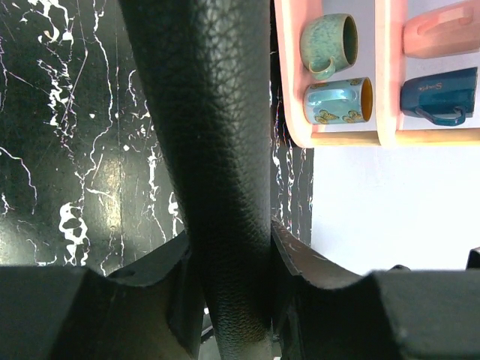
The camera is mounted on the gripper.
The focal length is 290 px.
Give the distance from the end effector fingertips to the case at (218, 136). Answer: 8.8 cm
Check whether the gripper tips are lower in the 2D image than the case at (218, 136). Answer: yes
